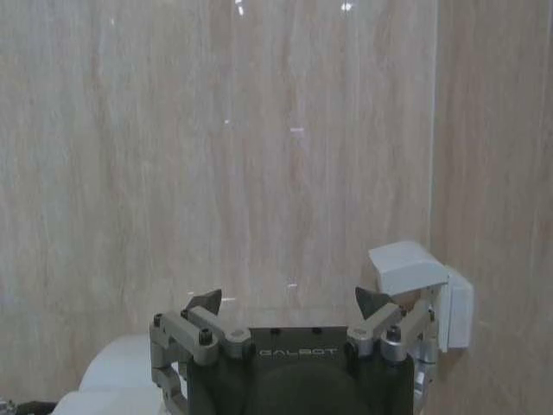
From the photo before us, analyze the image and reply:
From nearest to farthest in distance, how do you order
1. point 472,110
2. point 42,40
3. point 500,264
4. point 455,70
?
point 500,264 → point 472,110 → point 455,70 → point 42,40

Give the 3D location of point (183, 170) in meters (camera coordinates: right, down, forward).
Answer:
(-0.205, -0.065, 0.604)

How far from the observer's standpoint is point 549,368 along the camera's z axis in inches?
13.09

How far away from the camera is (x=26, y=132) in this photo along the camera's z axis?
0.610 m

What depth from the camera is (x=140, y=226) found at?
2.040 ft

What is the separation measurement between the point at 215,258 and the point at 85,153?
333 mm

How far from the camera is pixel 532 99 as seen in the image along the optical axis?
351 mm

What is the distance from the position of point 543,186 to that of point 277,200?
422mm

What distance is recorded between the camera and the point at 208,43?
57.6 centimetres

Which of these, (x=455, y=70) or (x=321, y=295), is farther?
(x=321, y=295)

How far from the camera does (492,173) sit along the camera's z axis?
1.369 ft

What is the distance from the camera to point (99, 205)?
2.031 ft

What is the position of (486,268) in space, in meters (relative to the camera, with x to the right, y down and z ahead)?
(0.328, 0.068, 0.434)

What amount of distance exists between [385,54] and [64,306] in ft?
2.735

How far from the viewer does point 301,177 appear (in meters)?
0.598

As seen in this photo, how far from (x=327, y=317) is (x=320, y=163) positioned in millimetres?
259

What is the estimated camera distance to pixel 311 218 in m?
0.608

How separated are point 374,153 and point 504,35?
0.247 metres

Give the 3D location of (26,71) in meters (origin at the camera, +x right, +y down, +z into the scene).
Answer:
(-0.546, -0.227, 0.603)

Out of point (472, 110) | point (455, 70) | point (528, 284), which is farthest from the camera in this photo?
point (455, 70)

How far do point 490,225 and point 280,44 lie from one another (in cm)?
44.8

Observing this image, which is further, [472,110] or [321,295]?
[321,295]

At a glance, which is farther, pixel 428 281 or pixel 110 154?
pixel 110 154
